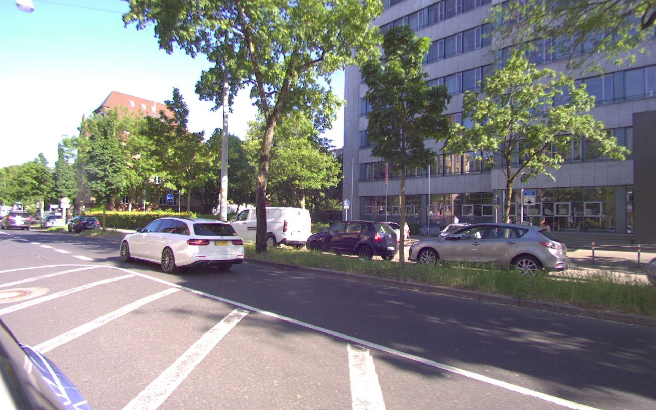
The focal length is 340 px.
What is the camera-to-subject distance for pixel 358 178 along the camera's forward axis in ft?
132

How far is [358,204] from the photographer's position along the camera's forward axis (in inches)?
1572

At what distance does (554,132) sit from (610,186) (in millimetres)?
12199

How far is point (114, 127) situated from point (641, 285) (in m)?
29.6

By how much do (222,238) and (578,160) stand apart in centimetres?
2638

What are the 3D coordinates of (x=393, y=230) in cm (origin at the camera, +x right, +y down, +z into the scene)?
(261, 94, 1261)

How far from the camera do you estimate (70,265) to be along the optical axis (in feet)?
32.3

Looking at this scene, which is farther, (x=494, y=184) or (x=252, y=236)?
(x=494, y=184)

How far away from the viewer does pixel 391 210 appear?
36.6 m

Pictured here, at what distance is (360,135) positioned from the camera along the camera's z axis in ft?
132

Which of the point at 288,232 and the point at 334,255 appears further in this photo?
the point at 288,232

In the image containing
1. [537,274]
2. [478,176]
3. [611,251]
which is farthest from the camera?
[478,176]

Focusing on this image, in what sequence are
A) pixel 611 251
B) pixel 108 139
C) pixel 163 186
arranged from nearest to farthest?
pixel 611 251 → pixel 108 139 → pixel 163 186

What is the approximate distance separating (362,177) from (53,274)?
109ft

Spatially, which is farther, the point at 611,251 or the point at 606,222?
the point at 606,222

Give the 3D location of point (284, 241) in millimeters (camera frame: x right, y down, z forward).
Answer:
(-1711, 1615, 15118)

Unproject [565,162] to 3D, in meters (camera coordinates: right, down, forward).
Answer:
(17.58, -2.91, 24.67)

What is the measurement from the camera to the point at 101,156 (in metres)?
24.8

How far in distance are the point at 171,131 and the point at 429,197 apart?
73.3ft

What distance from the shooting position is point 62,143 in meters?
38.4

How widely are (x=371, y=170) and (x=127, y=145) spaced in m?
32.0

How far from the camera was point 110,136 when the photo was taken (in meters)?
25.4

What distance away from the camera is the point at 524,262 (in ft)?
29.0
